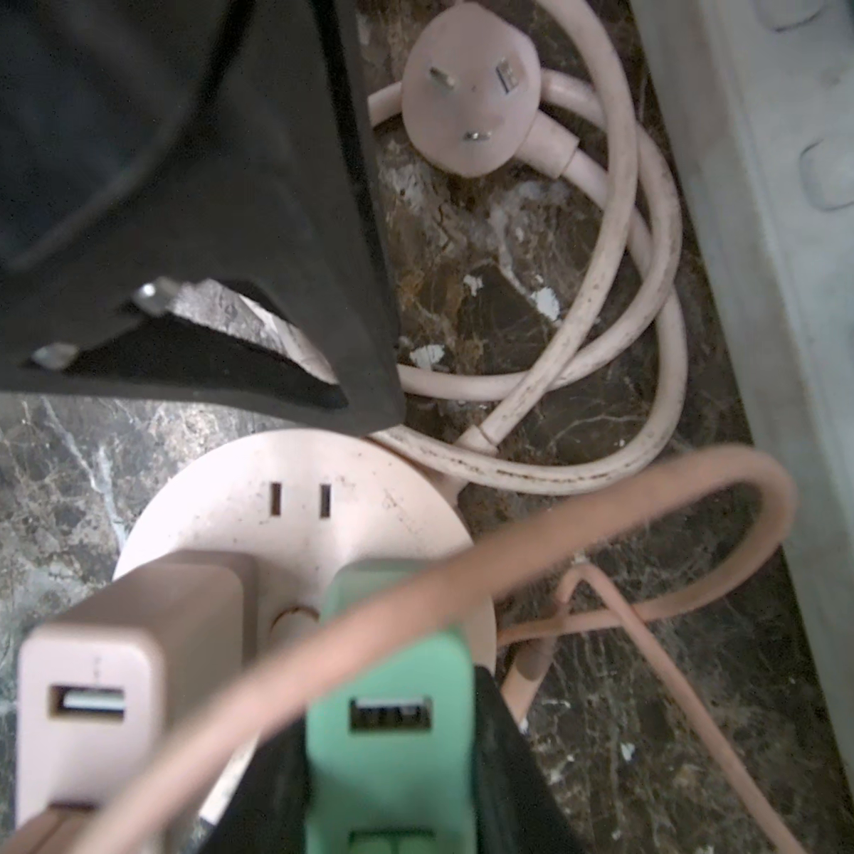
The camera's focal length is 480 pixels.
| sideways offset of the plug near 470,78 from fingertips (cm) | right 2.3 |
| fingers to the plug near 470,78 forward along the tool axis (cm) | 8.8 |
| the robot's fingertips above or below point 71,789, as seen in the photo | above |
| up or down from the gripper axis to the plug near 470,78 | up |
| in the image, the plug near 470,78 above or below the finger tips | above |
